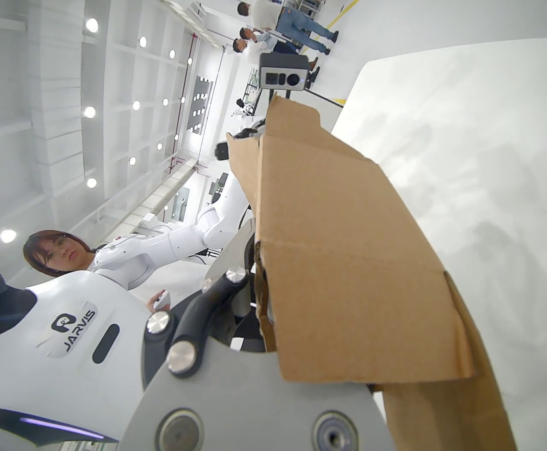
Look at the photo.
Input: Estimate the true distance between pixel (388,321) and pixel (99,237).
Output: approx. 235.1 inches
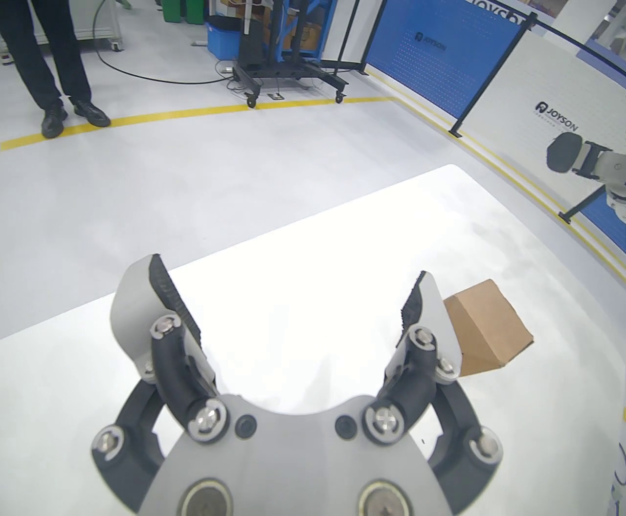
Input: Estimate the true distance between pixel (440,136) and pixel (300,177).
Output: approx. 78.7 inches
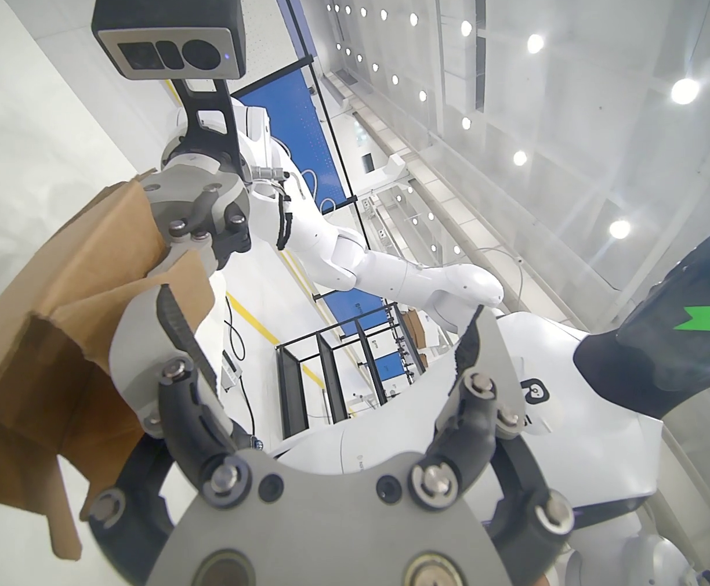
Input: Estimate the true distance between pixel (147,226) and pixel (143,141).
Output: approx. 78.6 inches
